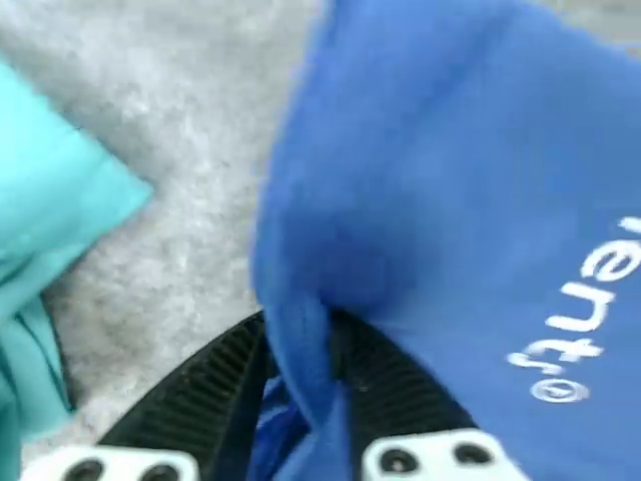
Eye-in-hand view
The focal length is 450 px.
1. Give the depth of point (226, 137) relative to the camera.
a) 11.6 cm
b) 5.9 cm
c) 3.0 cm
a
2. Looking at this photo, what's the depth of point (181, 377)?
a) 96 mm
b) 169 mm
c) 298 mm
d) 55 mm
a
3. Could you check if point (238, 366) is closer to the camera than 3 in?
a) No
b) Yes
a
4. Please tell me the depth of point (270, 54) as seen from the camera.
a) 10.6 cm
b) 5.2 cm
a
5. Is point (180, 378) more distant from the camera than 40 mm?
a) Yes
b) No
a
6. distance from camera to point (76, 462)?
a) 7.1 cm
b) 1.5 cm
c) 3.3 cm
a
